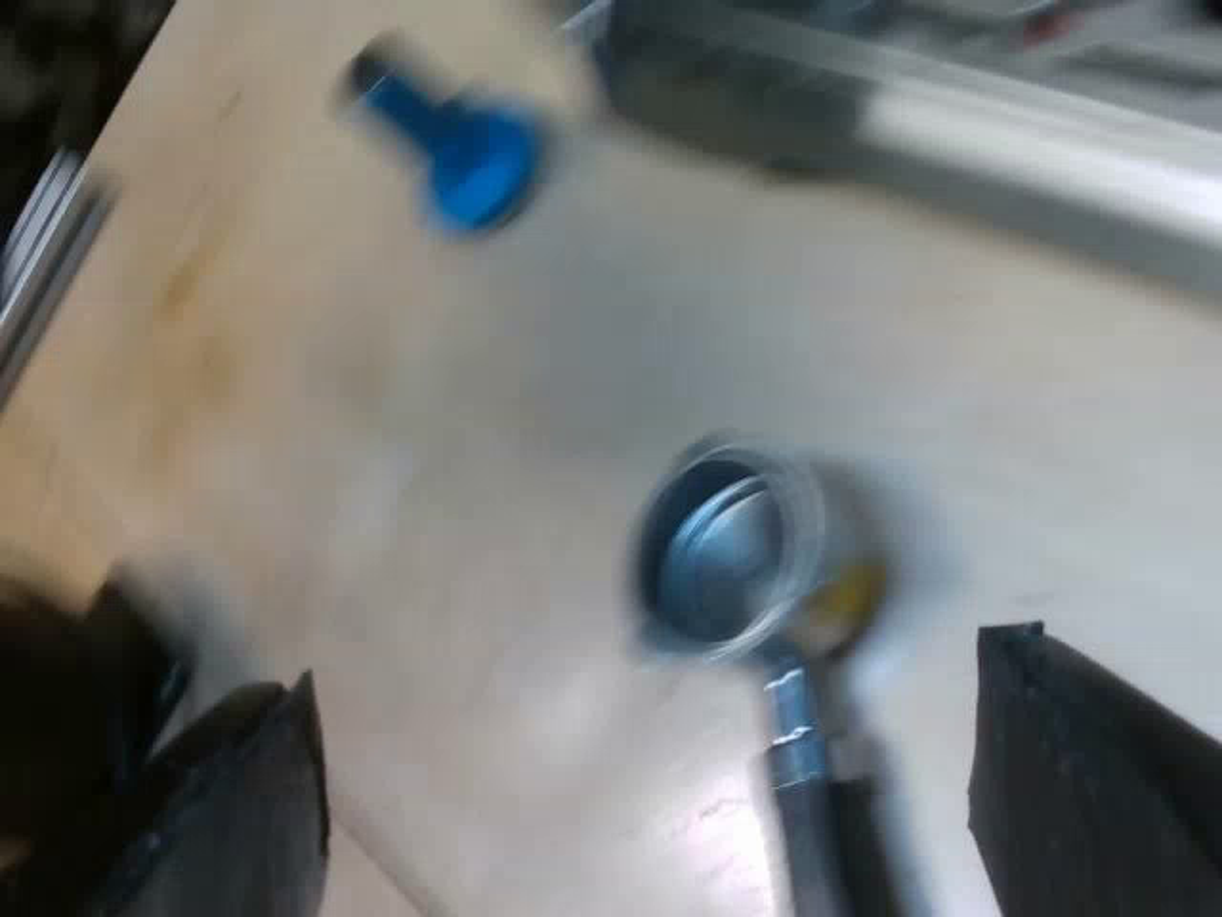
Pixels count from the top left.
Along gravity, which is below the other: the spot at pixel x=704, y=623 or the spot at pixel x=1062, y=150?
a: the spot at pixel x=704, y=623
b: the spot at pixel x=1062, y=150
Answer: a
